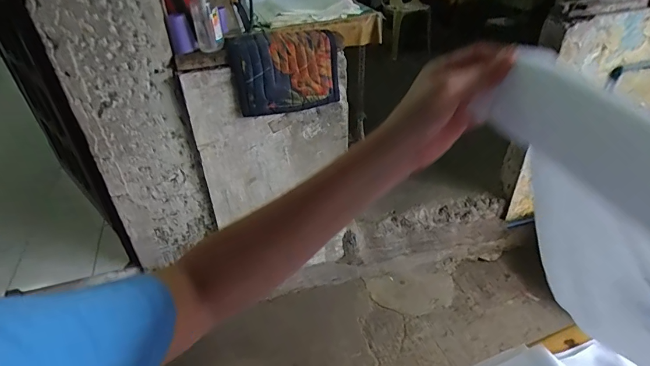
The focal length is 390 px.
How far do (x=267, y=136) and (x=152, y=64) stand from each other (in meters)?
0.41

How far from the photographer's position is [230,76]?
1159 mm

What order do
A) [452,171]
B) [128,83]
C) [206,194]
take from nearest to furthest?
[128,83], [206,194], [452,171]

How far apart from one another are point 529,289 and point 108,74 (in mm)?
1866

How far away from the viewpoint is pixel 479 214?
1.95 meters

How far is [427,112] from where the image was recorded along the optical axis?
31.2 cm

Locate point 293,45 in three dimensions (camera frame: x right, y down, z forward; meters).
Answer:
(-0.097, -0.421, 1.187)

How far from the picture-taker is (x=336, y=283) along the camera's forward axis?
5.741 ft

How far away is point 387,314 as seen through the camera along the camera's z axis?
164.3cm

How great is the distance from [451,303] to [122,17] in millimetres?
1591

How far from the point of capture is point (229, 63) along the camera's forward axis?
3.714ft

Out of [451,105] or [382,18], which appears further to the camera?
[382,18]

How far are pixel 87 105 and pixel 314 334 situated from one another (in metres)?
1.12

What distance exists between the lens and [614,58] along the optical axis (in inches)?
63.24

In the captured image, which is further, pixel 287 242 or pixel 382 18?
pixel 382 18

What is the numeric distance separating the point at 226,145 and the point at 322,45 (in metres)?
0.45

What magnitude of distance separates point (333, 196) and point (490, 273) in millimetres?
1752

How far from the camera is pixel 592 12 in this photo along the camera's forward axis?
4.757 feet

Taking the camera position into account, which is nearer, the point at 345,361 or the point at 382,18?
the point at 345,361

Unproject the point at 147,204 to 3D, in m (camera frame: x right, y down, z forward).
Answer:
(-0.622, 0.074, 1.358)

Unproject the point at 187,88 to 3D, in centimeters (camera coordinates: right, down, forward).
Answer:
(-40.3, -27.8, 114.1)

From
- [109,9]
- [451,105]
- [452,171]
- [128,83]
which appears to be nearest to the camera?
[451,105]

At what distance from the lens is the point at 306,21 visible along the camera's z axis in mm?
1659
